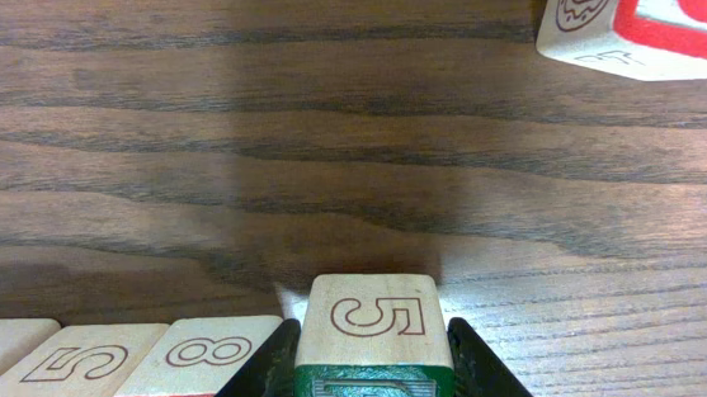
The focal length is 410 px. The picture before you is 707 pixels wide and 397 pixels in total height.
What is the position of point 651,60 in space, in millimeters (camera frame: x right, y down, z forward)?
(53, -25, 71)

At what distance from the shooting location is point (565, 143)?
9.8cm

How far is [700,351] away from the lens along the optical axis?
4.39 inches

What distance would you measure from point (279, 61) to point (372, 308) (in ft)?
0.195

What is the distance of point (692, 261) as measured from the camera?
10.5 cm

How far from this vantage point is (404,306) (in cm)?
8.8

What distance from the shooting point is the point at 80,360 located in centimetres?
9.6

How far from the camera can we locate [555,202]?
0.102m

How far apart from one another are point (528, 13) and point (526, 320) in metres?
0.078

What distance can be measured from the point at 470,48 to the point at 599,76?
31 millimetres

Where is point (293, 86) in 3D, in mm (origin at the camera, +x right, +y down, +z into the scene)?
(-14, -26, 97)

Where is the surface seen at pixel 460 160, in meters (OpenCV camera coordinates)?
(0.026, -0.009, 0.100)

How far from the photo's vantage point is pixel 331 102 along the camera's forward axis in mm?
97

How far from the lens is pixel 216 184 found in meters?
0.103

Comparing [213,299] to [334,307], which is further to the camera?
[213,299]

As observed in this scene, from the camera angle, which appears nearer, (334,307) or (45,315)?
(334,307)

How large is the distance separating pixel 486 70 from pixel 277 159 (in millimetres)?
54

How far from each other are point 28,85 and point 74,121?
1.2 cm

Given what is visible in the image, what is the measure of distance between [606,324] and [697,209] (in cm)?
3.8

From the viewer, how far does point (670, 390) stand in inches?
4.51
